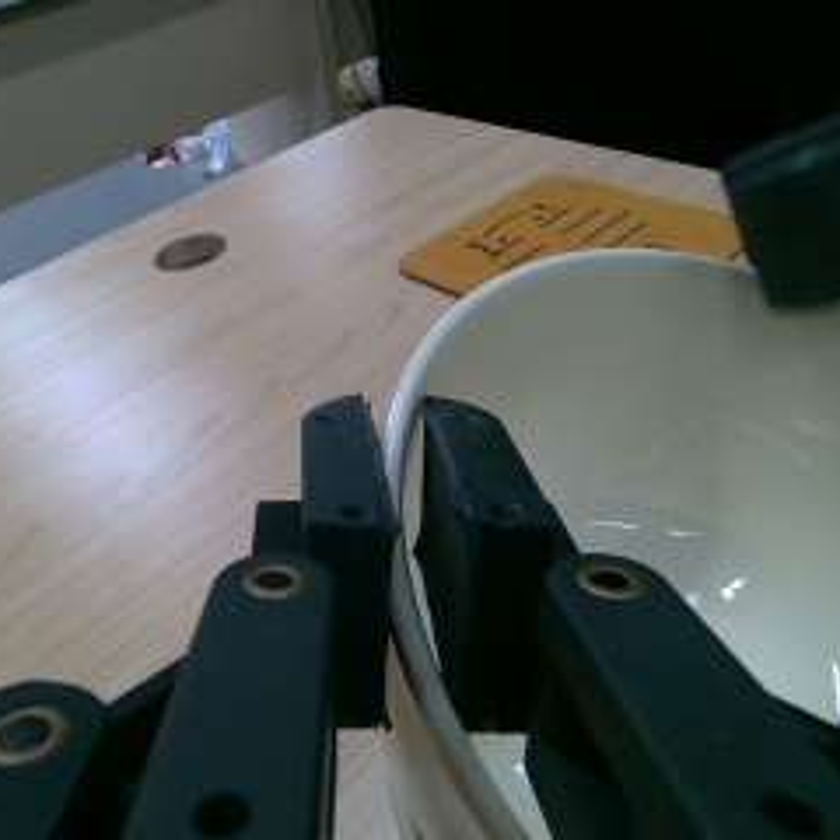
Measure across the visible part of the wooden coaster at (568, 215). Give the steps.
Physical span ≈ 15.5 cm
Opposite edges: (422, 247), (703, 207)
Span in the image = √((703 − 422)² + (247 − 207)²) = 284 px
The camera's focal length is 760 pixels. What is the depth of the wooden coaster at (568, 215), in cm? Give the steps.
Distance from the camera = focal length × physical span / span in the image = 760 × 15.5 / 284 = 41.5 cm
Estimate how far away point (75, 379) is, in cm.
40.4
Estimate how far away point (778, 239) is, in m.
0.147
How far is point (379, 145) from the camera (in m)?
0.579
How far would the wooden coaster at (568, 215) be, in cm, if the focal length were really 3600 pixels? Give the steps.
Distance from the camera = focal length × physical span / span in the image = 3600 × 15.5 / 284 = 196.5 cm
